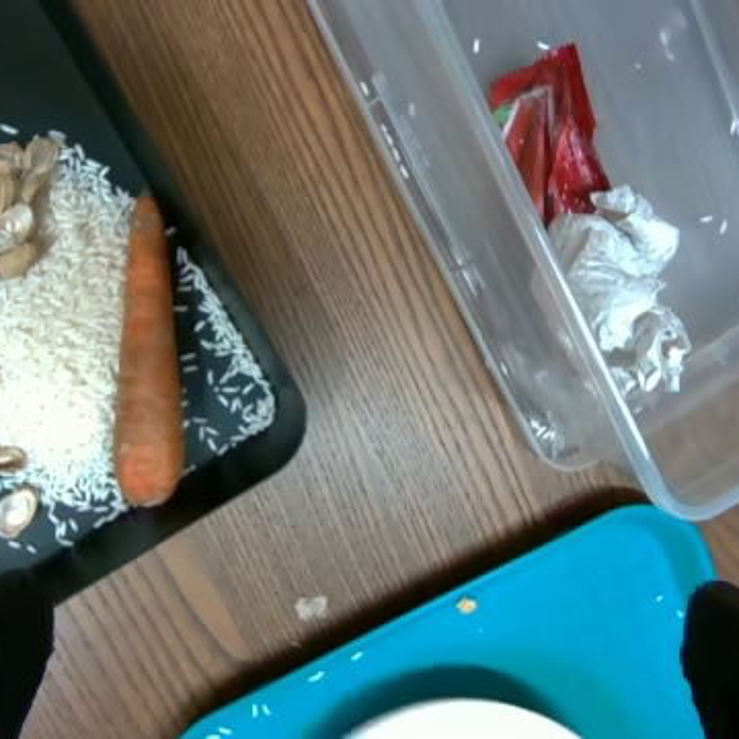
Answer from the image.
Question: Would a person facing the camera see the carrot to the left of the red wrapper?
Answer: No

Question: Imagine looking back at the camera from the far side of the scene. Would the carrot be on your right or left compared to the red wrapper?
Answer: Right

